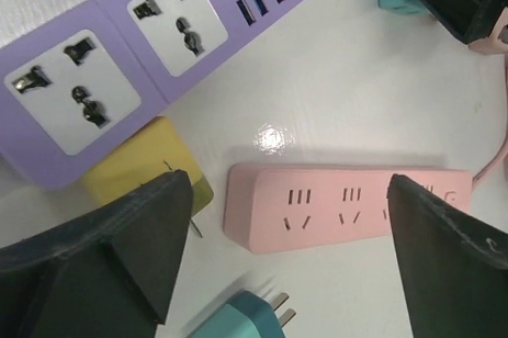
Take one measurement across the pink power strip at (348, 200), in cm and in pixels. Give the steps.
Physical span ~ 4.5 cm
Endpoints: (347, 242), (349, 167)
Apparent span = sqrt((349 - 347)**2 + (242 - 167)**2) = 75 px
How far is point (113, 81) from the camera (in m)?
0.159
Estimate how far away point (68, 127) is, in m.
0.149
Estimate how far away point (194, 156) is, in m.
0.216
